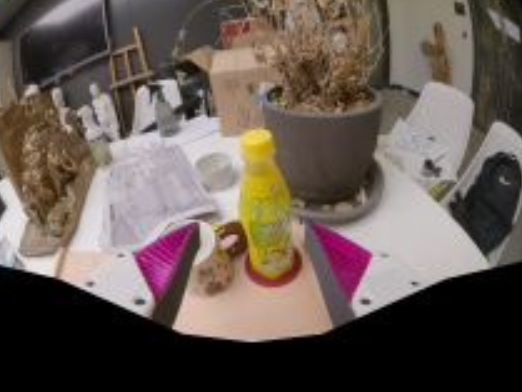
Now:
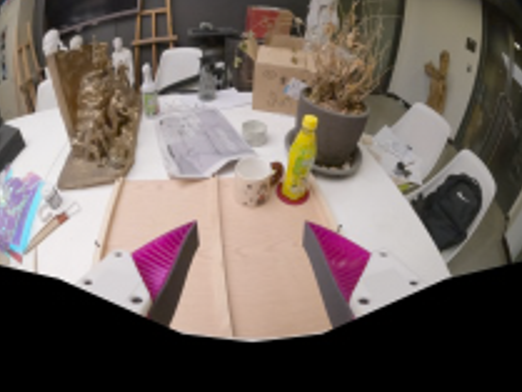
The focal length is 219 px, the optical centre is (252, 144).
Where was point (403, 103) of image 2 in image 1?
[408, 92]
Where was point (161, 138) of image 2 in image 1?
[106, 195]
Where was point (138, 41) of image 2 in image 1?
[115, 83]
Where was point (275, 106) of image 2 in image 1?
[250, 125]
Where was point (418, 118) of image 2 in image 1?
[433, 100]
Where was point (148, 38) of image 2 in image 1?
[125, 79]
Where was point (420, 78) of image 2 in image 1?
[420, 60]
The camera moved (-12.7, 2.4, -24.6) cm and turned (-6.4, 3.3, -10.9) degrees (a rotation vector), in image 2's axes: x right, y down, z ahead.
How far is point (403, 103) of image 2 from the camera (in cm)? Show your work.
Match in image 1: (408, 92)
Lens distortion: too large to triangulate
Estimated depth: about 335.8 cm
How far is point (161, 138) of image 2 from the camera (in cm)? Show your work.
Match in image 1: (106, 195)
Lens distortion: too large to triangulate
Estimated depth: about 71.8 cm
